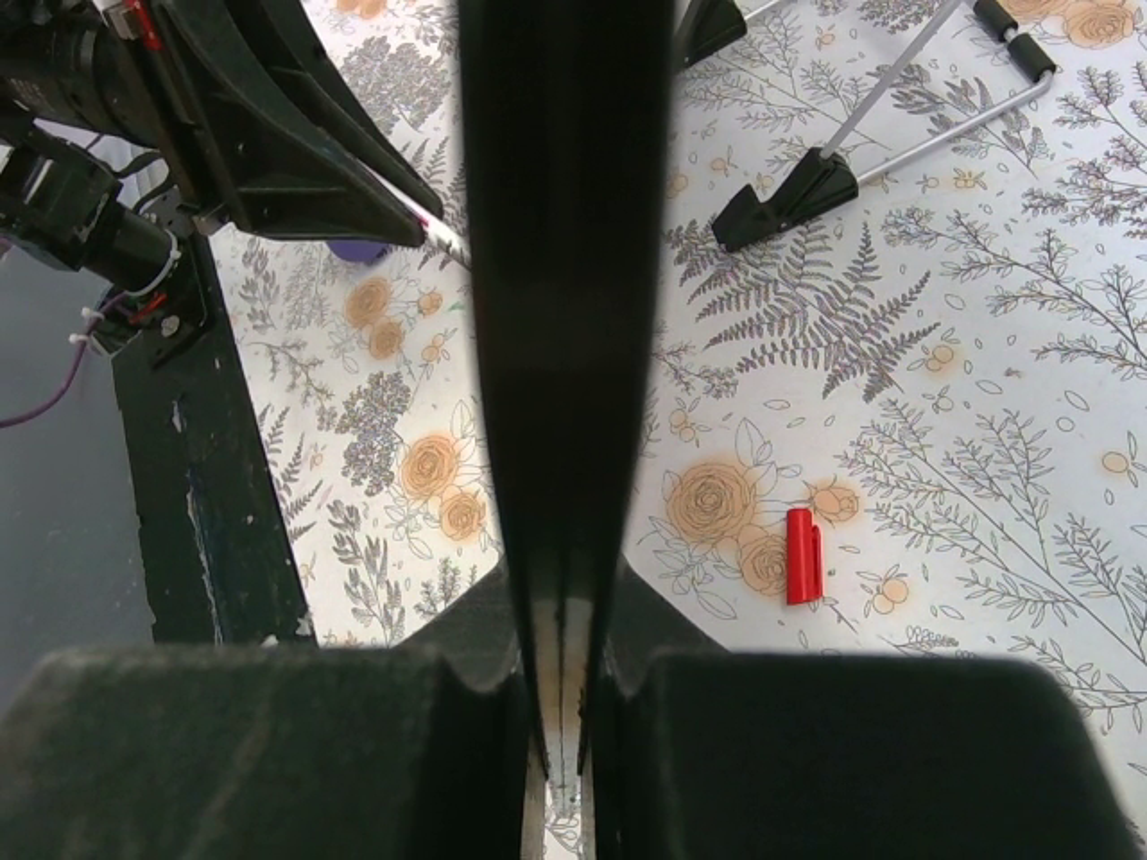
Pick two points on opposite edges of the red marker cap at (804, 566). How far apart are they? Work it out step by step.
Physical size ≈ 4.0 cm
Edge pixels: (804, 509), (804, 601)
Size in the image = 601 − 509 = 92 px
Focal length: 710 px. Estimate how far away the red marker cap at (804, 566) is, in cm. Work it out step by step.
Depth = focal length × physical size / size in the image = 710 × 4.0 / 92 = 30.9 cm
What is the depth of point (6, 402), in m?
0.668
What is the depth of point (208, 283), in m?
0.586
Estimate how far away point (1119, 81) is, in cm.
32.4
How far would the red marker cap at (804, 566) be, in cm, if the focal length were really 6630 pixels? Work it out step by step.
Depth = focal length × physical size / size in the image = 6630 × 4.0 / 92 = 288.3 cm
